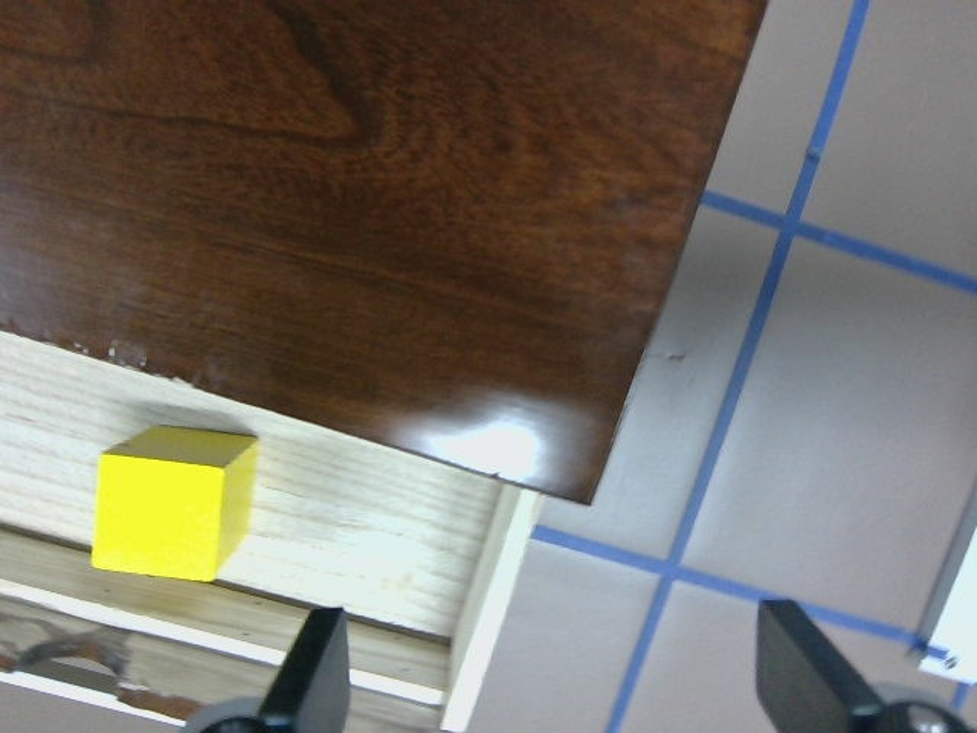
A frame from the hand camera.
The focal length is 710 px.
the block real width: 0.064 meters
sensor-to-block distance: 0.286 meters
